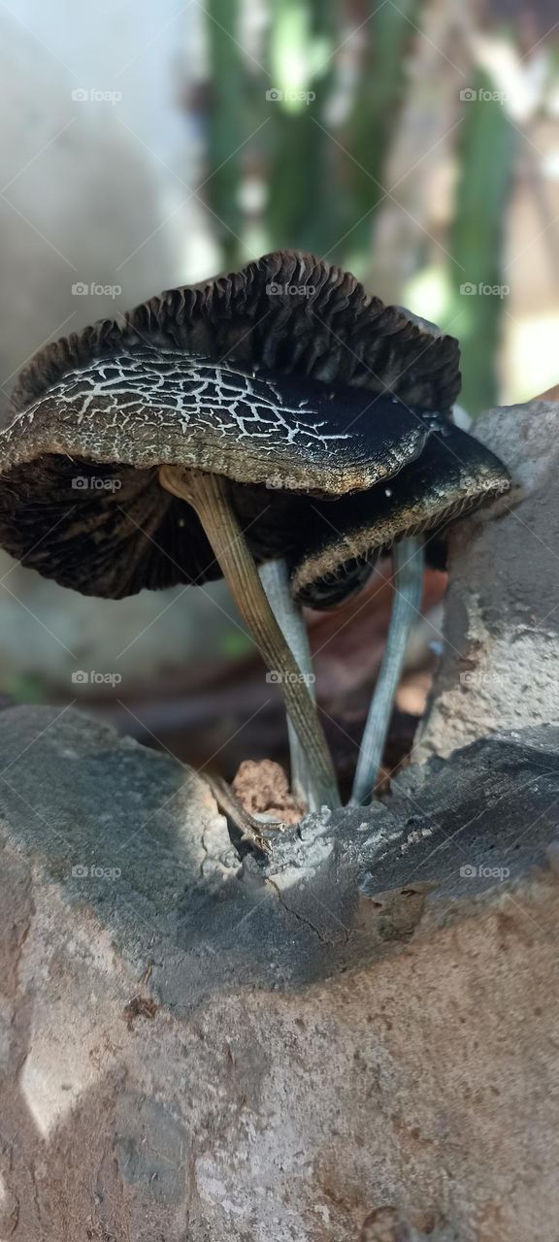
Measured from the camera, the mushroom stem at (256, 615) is 16.4 cm away.
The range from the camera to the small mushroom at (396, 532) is 15.0 cm.
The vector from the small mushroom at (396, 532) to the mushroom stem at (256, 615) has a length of 2.8 cm.
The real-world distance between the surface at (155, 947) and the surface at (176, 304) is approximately 8.4 cm.
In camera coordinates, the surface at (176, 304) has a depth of 13.8 cm.
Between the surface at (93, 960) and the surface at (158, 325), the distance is 8.5 cm.
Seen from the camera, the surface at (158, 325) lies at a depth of 14.2 cm.
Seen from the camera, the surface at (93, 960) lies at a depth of 13.6 cm.
